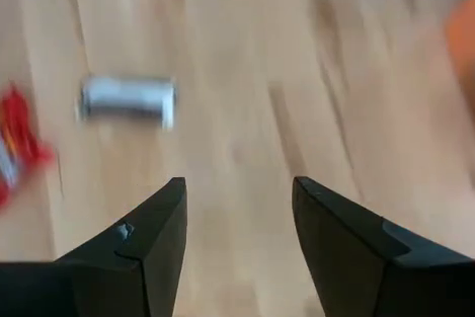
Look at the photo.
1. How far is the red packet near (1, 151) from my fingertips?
Approximately 20.6 centimetres
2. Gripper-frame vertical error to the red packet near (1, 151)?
3.5 centimetres down
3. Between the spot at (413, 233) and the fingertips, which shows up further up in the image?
The fingertips
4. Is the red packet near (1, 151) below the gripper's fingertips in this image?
No
